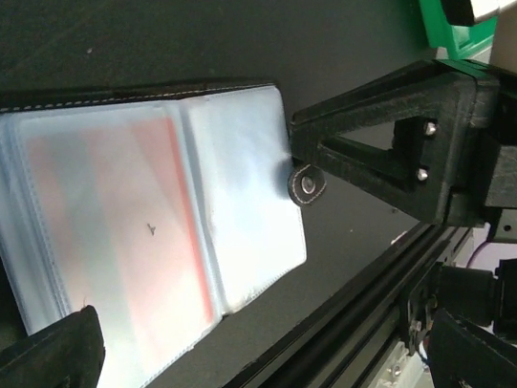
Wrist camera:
Question: How far ahead of the fingertips is the green tray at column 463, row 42, measured along the gripper's pointing direction?
A. 364 mm B. 172 mm
Answer: A.

Question: how far should the hand go to the side and up or down to be in front of the green tray
A. 209 mm to the right / 55 mm down B. 209 mm to the left / 55 mm up C. 209 mm to the left / 55 mm down D. 209 mm to the right / 55 mm up
Answer: D.

